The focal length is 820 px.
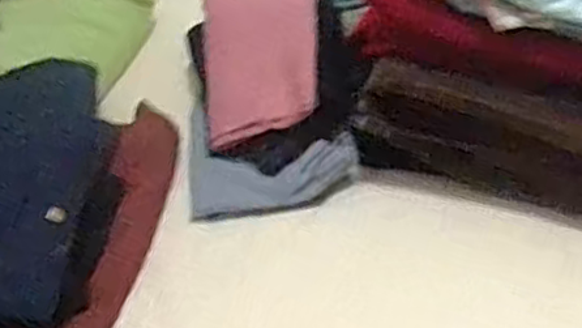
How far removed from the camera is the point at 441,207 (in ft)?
2.416

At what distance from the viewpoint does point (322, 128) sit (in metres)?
0.731

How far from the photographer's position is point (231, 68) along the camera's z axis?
768 millimetres

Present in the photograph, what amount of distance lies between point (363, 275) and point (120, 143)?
261 mm

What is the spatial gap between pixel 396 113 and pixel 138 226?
24.5cm

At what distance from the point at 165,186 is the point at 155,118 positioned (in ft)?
0.285

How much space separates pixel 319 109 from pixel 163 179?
0.513 feet

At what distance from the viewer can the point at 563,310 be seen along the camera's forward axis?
0.690 metres

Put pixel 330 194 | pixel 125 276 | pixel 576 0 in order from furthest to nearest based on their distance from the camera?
pixel 330 194
pixel 125 276
pixel 576 0

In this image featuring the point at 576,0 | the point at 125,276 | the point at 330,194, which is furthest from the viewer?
the point at 330,194

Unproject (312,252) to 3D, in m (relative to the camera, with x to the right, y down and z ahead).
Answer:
(0.018, 0.075, 0.703)

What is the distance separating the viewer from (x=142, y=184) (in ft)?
2.428

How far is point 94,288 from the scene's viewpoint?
0.655m

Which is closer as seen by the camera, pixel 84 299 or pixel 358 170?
pixel 84 299

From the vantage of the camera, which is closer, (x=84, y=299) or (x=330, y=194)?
(x=84, y=299)

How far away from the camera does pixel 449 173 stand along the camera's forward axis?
2.421 feet

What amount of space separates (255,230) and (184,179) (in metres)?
0.087

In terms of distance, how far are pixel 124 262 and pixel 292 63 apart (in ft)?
0.754

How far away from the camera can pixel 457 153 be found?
0.728 meters

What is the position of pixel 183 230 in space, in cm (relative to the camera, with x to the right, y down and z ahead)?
(-9.3, 5.7, 71.0)

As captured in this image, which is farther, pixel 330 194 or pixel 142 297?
pixel 330 194

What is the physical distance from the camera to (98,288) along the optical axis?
2.155ft

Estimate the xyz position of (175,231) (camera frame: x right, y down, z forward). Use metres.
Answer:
(-0.099, 0.058, 0.707)
